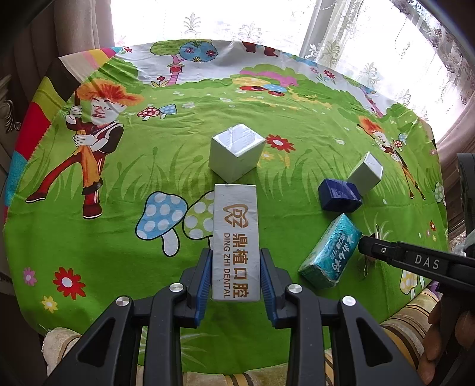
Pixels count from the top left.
How wide should I open the fingers to get around the labelled white carton near (236, 264)? Report lengths in meters. Round it. ~0.03 meters
Which one's further back, the green cartoon sheet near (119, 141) or the labelled white carton near (236, 264)? the green cartoon sheet
